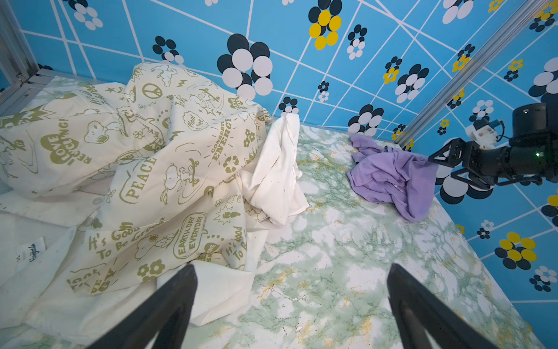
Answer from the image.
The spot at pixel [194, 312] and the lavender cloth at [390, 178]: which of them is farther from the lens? The lavender cloth at [390, 178]
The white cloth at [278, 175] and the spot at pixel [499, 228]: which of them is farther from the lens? The spot at pixel [499, 228]
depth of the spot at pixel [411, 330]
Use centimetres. Approximately 7.9 cm
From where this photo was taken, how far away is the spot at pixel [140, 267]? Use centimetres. Approximately 24.4 cm
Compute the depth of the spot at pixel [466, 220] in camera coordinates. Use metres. Approximately 0.680 m
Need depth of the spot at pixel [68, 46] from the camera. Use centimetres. Approximately 43.4 cm
